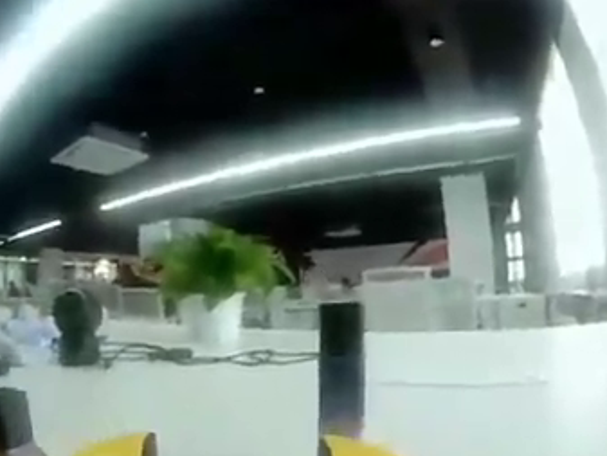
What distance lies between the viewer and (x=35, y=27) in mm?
1894

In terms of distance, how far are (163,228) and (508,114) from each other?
449.5 cm

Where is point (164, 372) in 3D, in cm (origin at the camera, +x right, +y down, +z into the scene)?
(-22.5, 23.8, 56.8)

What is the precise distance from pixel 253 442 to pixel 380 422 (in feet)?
0.424

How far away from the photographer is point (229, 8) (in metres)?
2.223

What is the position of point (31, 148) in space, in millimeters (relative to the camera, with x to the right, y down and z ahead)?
(-2990, -960, 3413)

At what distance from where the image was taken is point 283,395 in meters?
0.453

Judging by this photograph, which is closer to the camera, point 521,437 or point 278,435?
point 521,437

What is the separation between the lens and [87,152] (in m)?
3.613

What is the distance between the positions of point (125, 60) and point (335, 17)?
5.299ft

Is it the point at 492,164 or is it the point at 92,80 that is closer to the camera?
the point at 92,80

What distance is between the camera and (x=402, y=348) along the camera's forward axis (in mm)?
762

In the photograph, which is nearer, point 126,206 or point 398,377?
point 398,377

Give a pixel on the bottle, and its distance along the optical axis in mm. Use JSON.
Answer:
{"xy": [339, 370], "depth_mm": 230}

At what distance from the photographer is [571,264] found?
2861 millimetres

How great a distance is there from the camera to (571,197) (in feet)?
9.088

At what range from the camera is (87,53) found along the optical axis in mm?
2339

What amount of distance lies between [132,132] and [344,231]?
2990mm
